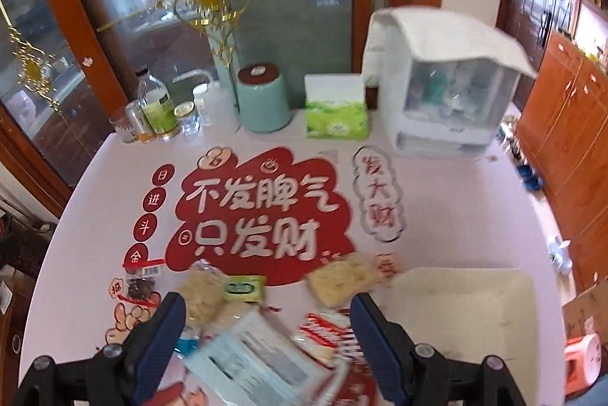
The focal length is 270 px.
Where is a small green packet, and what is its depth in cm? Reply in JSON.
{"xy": [242, 286], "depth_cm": 38.0}
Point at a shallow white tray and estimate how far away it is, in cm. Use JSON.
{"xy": [464, 309], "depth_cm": 32.0}
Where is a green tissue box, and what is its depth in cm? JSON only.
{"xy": [334, 110], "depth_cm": 49.6}
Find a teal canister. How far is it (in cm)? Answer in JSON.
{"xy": [262, 101], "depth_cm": 50.8}
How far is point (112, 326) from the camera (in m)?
0.390
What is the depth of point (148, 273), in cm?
43.6
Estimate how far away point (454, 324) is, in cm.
31.2
